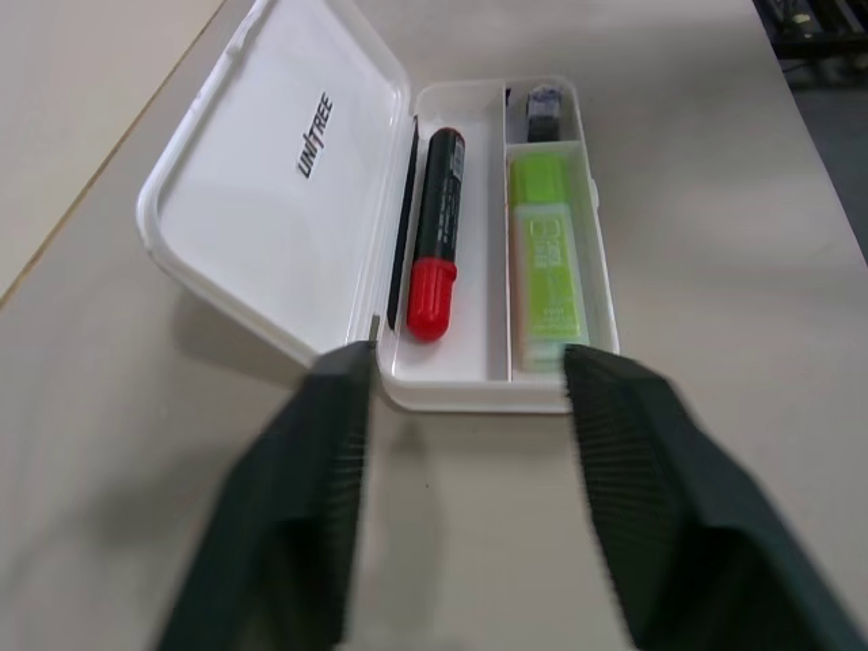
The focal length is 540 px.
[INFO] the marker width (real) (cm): 1.6
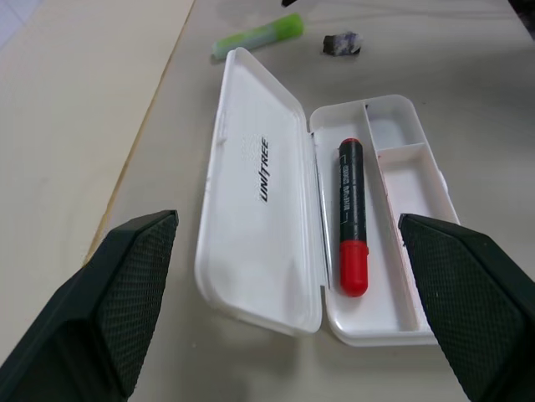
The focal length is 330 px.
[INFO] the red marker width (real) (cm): 1.6
